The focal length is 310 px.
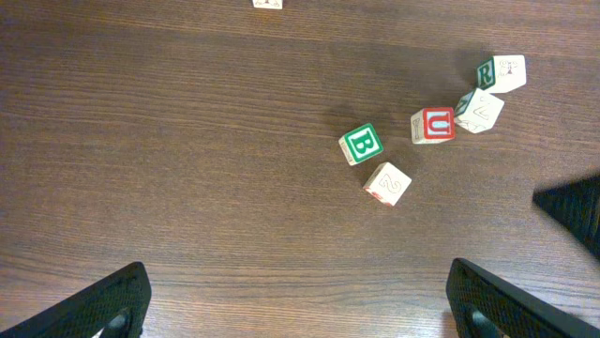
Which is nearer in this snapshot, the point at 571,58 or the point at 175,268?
the point at 175,268

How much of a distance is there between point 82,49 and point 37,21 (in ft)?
0.188

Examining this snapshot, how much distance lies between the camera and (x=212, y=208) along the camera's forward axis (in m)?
0.313

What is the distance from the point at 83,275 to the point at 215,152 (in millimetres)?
182

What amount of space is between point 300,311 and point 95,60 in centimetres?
34.1

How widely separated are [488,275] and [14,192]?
0.415 meters

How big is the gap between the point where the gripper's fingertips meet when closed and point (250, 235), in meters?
0.225

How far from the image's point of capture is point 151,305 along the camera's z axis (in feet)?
1.002

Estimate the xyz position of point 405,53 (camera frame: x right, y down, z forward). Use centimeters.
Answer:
(11.4, -12.7, 32.9)

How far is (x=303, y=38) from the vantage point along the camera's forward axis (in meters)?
0.328

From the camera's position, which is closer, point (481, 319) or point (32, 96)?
point (481, 319)

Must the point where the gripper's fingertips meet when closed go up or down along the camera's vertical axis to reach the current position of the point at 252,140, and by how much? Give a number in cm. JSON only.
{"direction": "up", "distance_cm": 6.4}

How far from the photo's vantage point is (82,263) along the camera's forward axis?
307mm

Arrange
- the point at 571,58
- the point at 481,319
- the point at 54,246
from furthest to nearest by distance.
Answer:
the point at 571,58
the point at 54,246
the point at 481,319

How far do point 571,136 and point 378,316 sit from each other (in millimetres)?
284

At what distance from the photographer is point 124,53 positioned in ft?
1.061

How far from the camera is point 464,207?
0.319 meters

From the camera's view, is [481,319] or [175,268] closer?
[481,319]

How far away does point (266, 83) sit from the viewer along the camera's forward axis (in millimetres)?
324

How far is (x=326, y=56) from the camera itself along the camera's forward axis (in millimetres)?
327

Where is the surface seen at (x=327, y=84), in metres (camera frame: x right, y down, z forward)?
(0.029, -0.090, 0.325)

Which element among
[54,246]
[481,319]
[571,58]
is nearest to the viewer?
[481,319]

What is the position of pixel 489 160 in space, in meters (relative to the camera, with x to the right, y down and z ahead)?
(0.202, -0.010, 0.323)

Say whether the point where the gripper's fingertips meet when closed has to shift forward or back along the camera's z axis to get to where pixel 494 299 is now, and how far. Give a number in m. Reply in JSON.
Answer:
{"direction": "back", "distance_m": 0.022}

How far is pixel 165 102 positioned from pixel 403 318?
1.095 ft

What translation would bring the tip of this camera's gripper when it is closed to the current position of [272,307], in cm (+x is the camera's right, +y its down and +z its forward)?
(-2.8, 10.6, 21.3)

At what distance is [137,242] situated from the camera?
0.310 m
